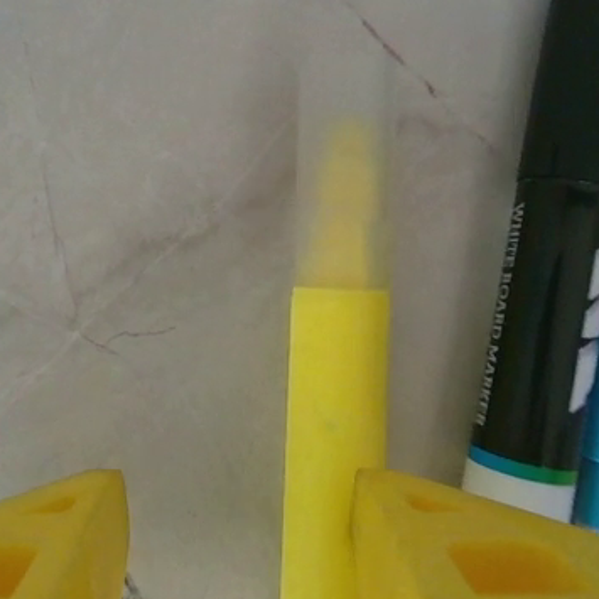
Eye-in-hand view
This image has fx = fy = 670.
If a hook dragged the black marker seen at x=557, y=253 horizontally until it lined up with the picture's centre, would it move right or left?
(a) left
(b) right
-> (a) left
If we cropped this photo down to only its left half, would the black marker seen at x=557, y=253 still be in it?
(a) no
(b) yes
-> (a) no
